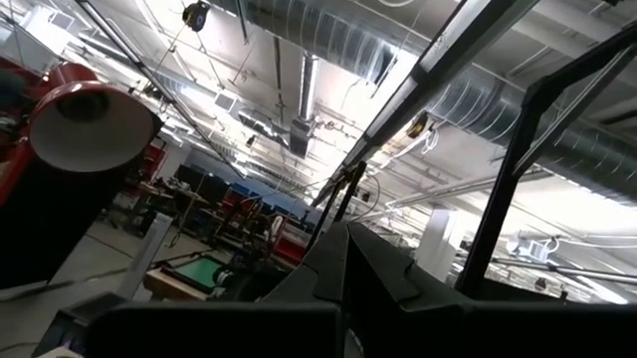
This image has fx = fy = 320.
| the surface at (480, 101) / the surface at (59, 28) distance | 18.9ft. |
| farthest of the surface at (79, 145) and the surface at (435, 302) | The surface at (79, 145). |
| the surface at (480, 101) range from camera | 7.5ft. |
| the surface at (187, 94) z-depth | 18.1ft. |
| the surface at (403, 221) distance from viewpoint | 17.8ft. |
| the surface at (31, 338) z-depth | 6.7ft. |
